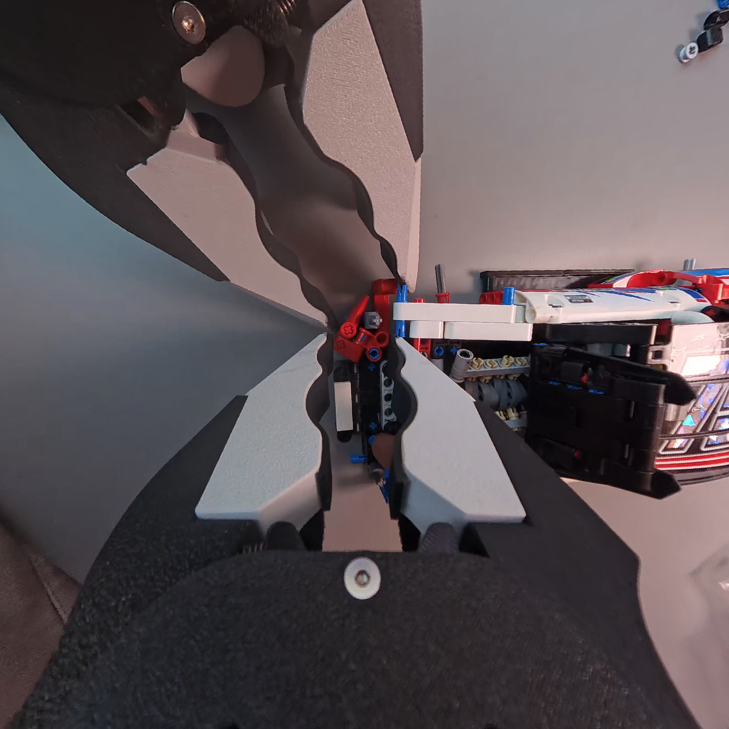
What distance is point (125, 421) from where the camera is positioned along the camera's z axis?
0.16m

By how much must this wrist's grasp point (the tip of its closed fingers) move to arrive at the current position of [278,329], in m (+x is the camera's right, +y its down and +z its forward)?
(-0.046, -0.004, 0.010)

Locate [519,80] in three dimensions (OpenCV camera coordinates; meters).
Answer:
(0.081, -0.149, 0.160)

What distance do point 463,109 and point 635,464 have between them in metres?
0.18

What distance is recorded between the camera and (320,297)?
0.14 meters

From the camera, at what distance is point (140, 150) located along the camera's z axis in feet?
0.25

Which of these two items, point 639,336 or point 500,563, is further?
point 639,336

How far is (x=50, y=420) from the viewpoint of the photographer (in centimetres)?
15.2

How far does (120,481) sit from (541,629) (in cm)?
19.7

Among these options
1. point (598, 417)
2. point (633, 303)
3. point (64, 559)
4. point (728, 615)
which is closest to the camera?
point (598, 417)

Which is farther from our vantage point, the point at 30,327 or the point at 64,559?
the point at 64,559

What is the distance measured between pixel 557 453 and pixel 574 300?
0.230 ft

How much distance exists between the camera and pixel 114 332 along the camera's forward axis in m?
0.15

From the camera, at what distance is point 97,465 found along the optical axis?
0.523 ft

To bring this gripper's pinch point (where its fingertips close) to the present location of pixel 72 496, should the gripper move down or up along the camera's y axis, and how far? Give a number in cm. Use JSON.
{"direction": "down", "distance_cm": 8.4}

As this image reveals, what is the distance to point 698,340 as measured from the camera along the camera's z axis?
0.407 ft

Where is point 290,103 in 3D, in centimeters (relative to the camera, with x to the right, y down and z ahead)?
(-2.1, -7.5, 8.7)

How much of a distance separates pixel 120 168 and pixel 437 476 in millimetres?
111

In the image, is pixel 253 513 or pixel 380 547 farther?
pixel 380 547

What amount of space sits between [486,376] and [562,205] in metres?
0.11

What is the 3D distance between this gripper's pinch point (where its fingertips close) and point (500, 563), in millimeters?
113

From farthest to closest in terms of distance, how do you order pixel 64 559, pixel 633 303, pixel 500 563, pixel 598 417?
1. pixel 64 559
2. pixel 633 303
3. pixel 598 417
4. pixel 500 563

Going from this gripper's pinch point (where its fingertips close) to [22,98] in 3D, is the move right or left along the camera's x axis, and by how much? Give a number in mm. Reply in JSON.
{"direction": "left", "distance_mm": 73}

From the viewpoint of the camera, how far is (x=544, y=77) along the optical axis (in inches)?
6.39

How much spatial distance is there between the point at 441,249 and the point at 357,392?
0.300 ft

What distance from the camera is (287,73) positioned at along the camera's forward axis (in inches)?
3.30

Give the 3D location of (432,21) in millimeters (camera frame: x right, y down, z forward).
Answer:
(33, -167, 148)
